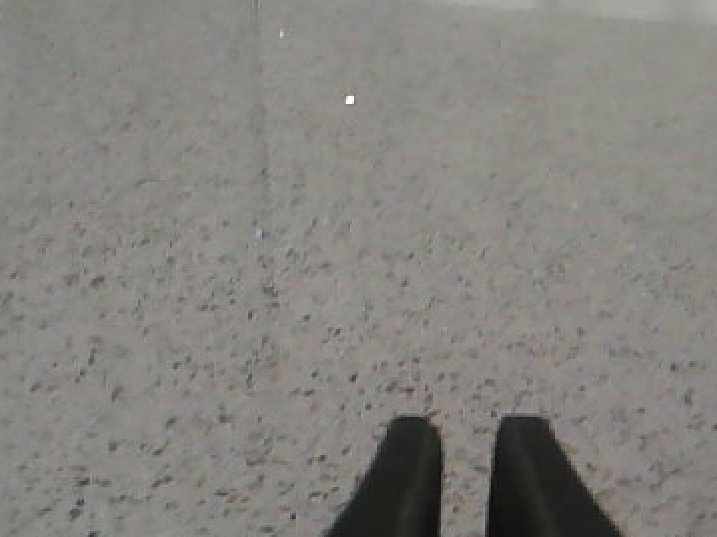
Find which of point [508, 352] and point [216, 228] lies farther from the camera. Looks like point [216, 228].
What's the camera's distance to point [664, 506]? I'd say 22.2 cm.
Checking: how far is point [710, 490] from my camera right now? Estimated at 22.6 cm.
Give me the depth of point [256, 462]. It's 23.5 cm away.
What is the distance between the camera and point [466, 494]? That's 22.6 cm.
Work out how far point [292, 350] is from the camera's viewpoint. Somewhere near 27.5 cm.
